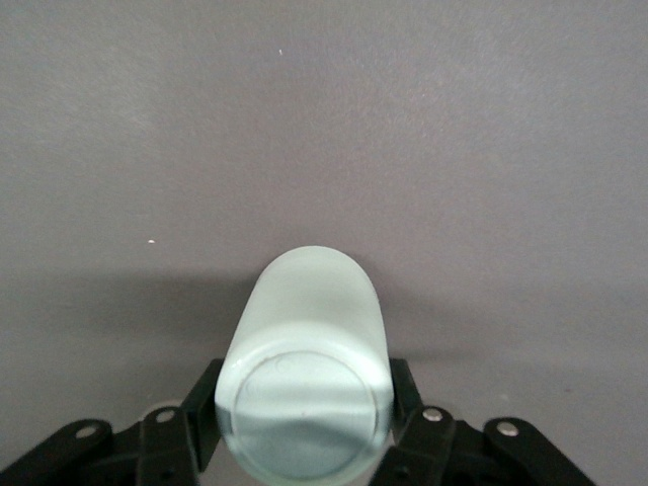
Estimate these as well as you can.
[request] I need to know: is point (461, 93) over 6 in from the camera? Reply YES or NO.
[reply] YES
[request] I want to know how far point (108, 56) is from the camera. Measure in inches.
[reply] 7.9 in
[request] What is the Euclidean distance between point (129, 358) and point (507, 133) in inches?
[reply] 9.5 in
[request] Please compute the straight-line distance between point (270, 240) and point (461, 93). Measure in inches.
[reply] 5.0 in
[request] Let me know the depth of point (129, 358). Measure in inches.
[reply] 8.6 in
